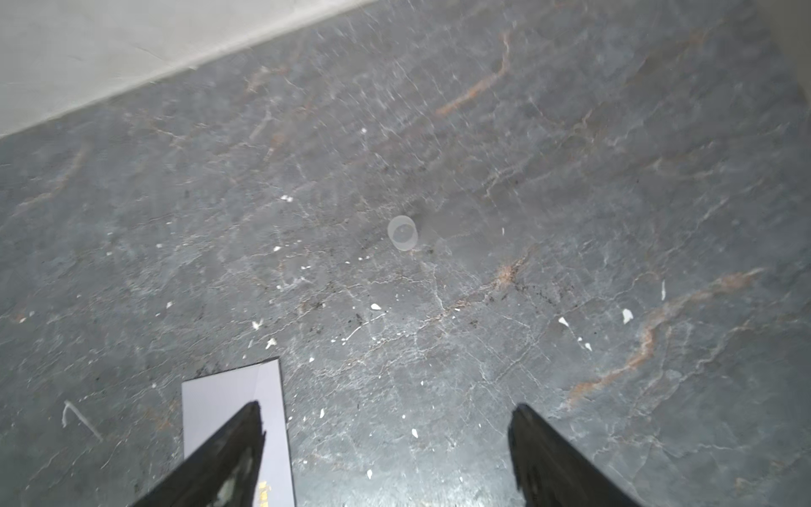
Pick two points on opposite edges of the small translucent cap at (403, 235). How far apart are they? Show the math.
Actual size ≈ 3.5 cm
Edges: (397, 216), (408, 250)
Apparent size = √((408 - 397)² + (250 - 216)²) = 36 px
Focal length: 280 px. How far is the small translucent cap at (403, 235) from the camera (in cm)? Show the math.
Depth = focal length · actual size / apparent size = 280 · 3.5 / 36 = 27.2 cm
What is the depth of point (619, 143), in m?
0.255
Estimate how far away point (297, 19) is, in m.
0.362
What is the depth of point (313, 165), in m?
0.313
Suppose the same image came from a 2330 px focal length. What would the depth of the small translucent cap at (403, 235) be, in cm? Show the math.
Depth = focal length · actual size / apparent size = 2330 · 3.5 / 36 = 226.5 cm
